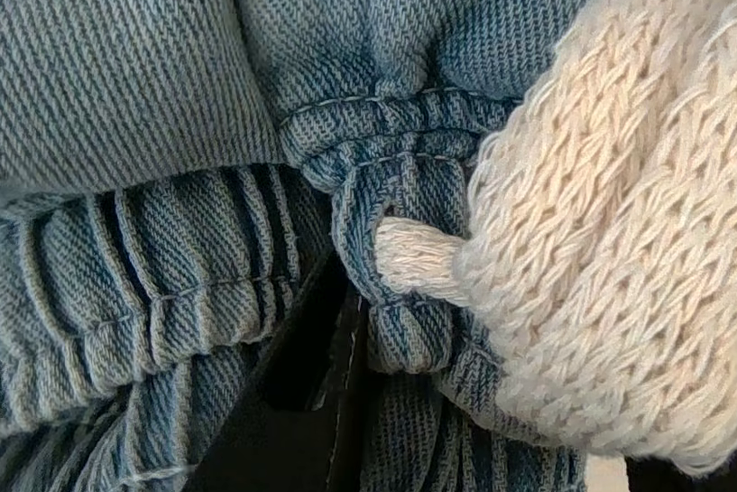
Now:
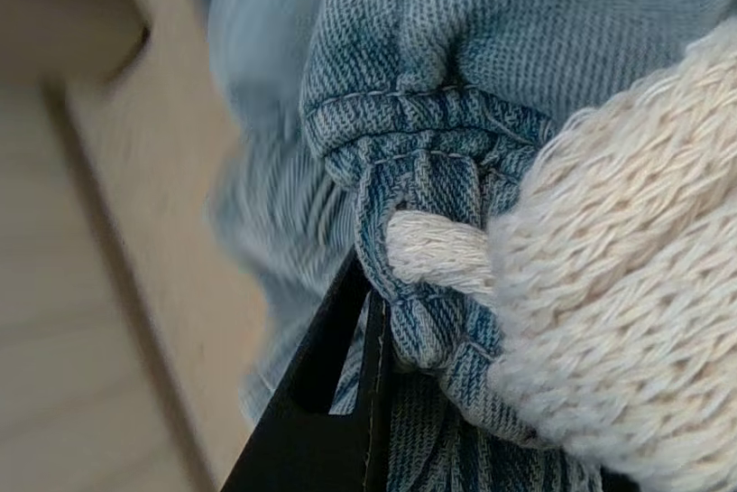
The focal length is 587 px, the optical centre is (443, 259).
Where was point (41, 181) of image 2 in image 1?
out of view
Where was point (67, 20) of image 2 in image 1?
out of view
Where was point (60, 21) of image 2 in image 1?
out of view
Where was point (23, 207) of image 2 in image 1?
out of view
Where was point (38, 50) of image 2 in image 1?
out of view
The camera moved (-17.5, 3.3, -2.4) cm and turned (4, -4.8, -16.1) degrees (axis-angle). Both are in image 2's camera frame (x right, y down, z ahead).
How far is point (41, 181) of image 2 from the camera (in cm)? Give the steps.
Match in image 1: out of view, so can't triangulate
Depth by eye ≈ 108.8 cm
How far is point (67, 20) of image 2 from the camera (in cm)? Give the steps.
Match in image 1: out of view, so can't triangulate
Depth by eye ≈ 92.6 cm
